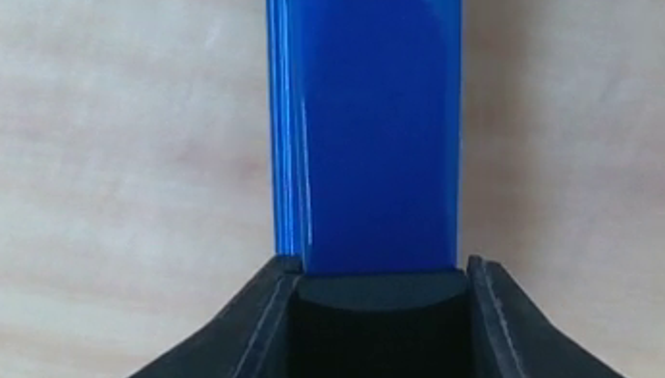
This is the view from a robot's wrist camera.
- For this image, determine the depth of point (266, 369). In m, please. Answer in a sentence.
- Along the camera's viewing axis, point (266, 369) is 0.10 m out.
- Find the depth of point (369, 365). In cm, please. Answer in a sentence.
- In this image, the depth of point (369, 365) is roughly 12 cm.
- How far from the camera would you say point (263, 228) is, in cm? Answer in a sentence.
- The estimated depth of point (263, 228) from the camera is 17 cm.
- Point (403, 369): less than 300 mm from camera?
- yep
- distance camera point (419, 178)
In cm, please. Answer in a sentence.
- Point (419, 178) sits 13 cm from the camera.
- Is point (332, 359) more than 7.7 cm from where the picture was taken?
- yep
